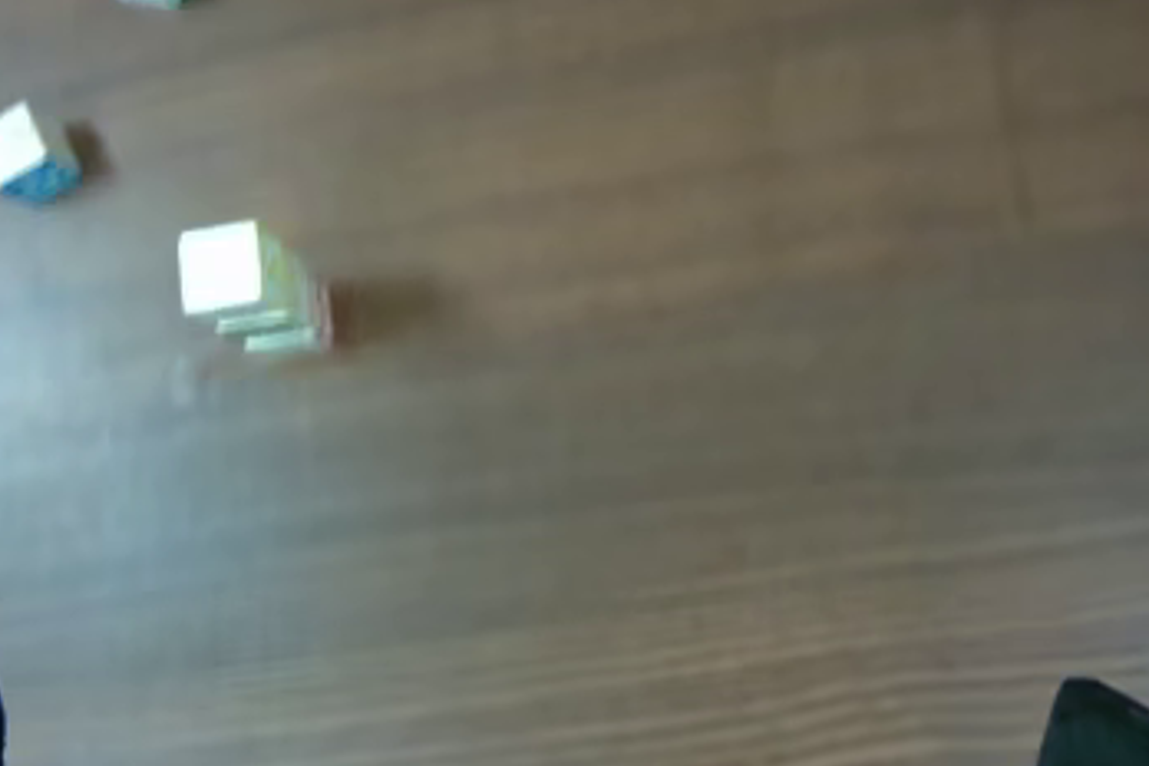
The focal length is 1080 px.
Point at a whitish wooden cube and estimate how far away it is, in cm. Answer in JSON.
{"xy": [21, 146], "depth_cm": 48.5}
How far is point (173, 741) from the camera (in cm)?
46.3
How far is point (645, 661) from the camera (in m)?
0.439
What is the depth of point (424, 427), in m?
0.468
